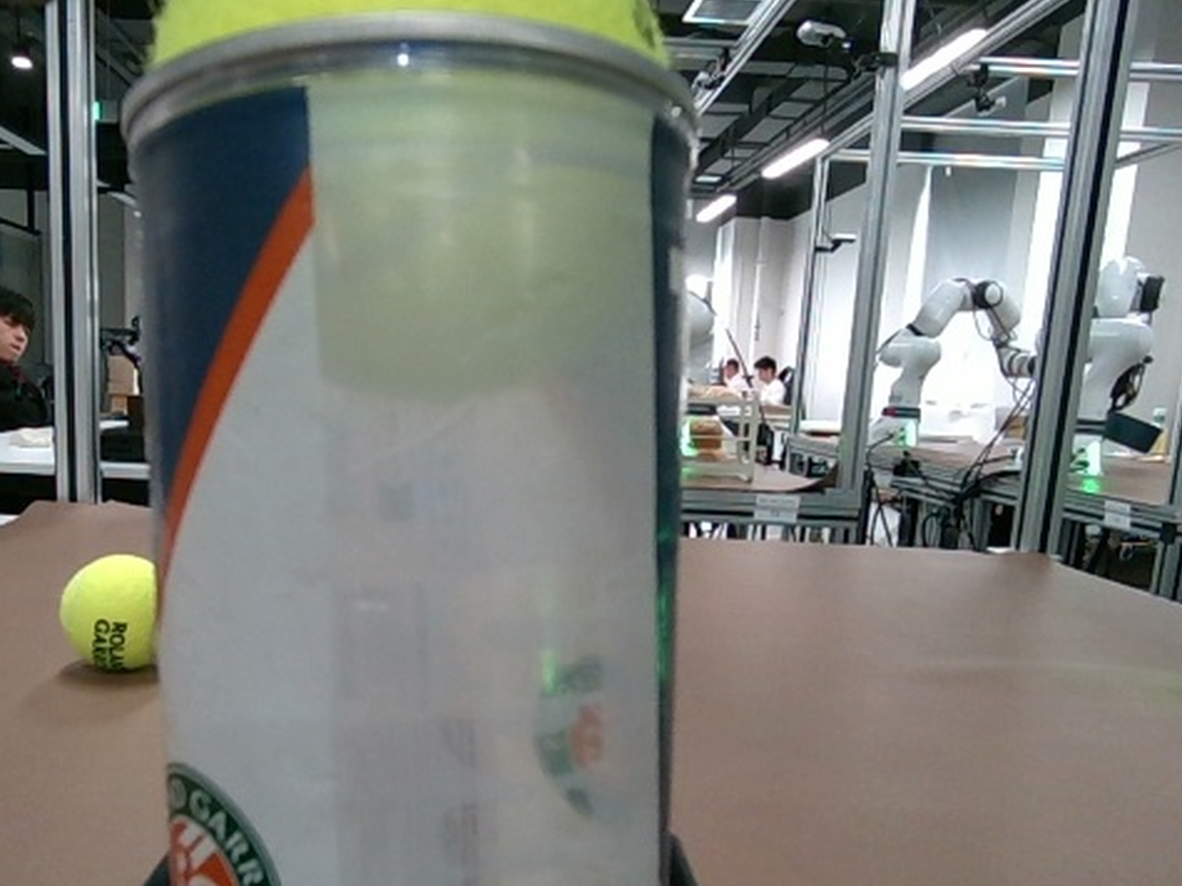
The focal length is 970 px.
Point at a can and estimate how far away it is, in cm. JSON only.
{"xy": [414, 212], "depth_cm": 9.4}
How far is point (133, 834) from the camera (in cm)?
37.5
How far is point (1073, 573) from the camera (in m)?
1.05
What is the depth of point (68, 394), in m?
1.16
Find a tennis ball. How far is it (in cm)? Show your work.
Location: (110, 598)
Endpoints: (108, 556), (108, 670)
Apparent size = 670 - 556 = 114 px
Actual size ≈ 6.6 cm
Distance from the camera = focal length × actual size / apparent size = 970 × 6.6 / 114 = 56.2 cm
